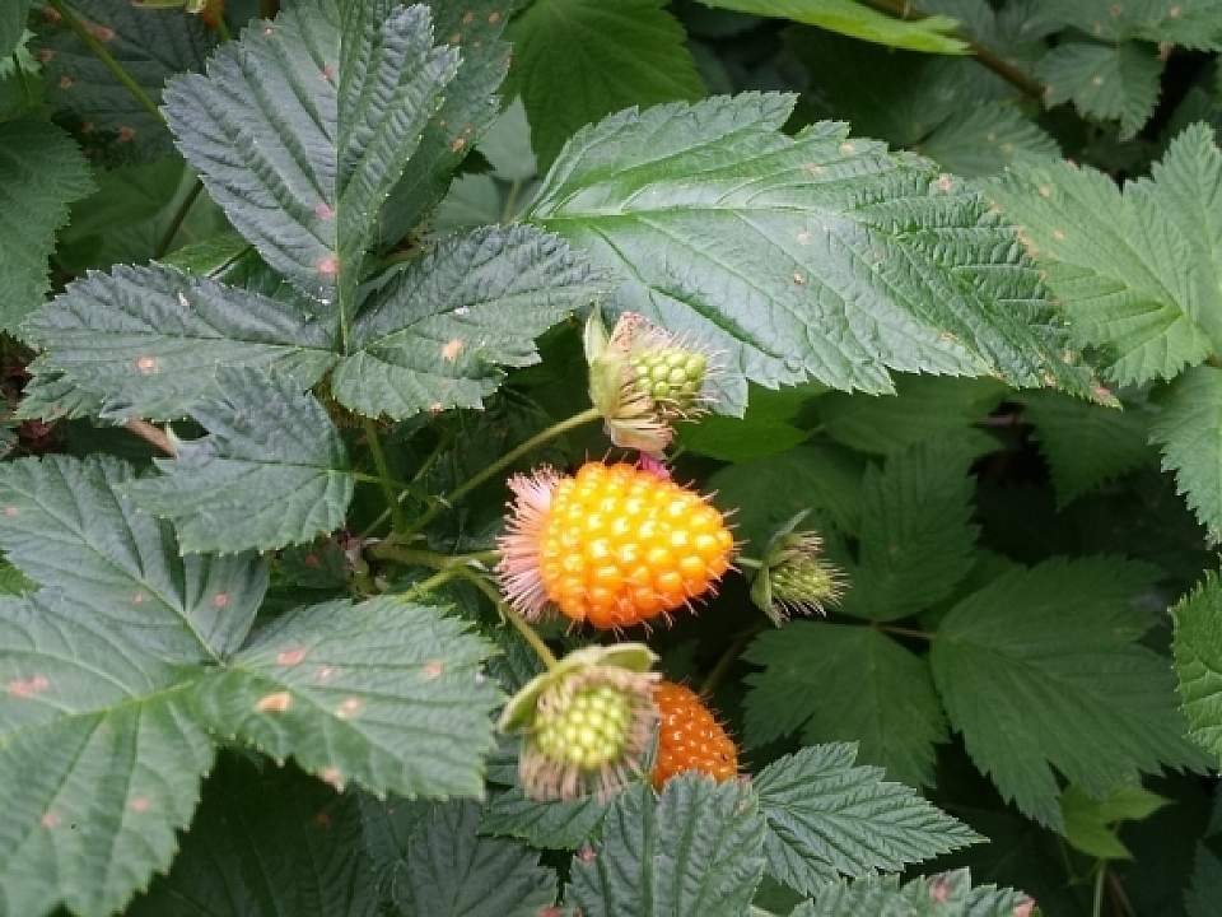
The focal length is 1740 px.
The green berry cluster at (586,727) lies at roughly 16.4 centimetres from the camera.
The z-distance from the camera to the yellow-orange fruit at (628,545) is 17.0 centimetres.
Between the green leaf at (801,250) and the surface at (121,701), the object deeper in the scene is the green leaf at (801,250).
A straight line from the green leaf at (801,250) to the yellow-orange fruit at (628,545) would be 4.8 centimetres long.
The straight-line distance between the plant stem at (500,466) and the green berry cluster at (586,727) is 3.6 centimetres.
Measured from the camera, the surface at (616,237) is 20.2 centimetres away.
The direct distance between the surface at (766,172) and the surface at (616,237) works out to 2.0 centimetres.
